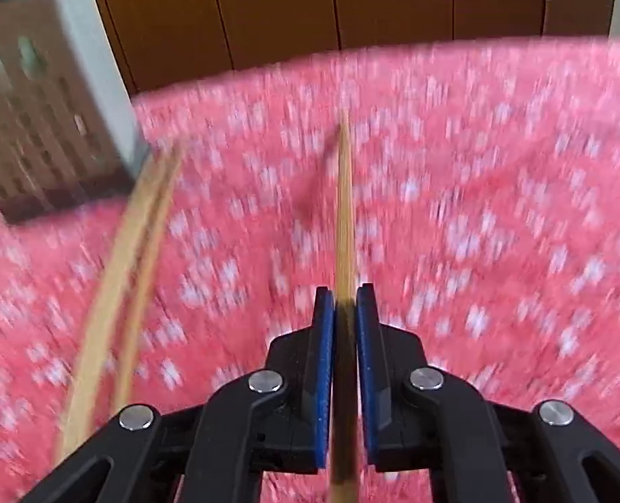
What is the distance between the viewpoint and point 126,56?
4.076 feet

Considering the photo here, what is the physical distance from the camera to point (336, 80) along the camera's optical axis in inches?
12.15

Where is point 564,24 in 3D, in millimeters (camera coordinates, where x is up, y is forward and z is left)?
(852, 1221, -981)

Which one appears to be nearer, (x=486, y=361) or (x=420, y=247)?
(x=486, y=361)

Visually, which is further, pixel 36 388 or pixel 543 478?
pixel 36 388

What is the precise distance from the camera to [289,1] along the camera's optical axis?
115.8cm

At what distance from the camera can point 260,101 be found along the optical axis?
11.89 inches

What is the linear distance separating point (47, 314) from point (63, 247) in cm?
5.0

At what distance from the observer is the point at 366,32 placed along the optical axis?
1.265 metres

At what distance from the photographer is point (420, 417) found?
0.072m

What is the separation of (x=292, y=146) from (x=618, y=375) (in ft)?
0.726

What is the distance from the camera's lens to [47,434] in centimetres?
15.3

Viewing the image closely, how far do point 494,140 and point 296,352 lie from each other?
205mm

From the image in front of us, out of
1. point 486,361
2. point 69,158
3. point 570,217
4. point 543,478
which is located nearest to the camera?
point 543,478

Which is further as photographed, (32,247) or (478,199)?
(32,247)

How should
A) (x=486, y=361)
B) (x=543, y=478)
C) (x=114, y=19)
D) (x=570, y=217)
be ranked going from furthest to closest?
(x=114, y=19) > (x=570, y=217) > (x=486, y=361) > (x=543, y=478)

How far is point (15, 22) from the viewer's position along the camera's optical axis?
0.151 m

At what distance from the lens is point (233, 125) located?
285 mm

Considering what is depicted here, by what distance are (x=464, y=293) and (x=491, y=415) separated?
112mm

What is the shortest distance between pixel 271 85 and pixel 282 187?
0.413ft

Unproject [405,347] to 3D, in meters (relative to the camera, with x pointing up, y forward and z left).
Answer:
(-0.022, 0.091, -0.021)

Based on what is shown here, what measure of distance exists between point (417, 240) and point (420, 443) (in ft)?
0.456

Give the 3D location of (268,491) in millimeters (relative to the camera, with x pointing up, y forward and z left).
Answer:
(-87, 133, 16)
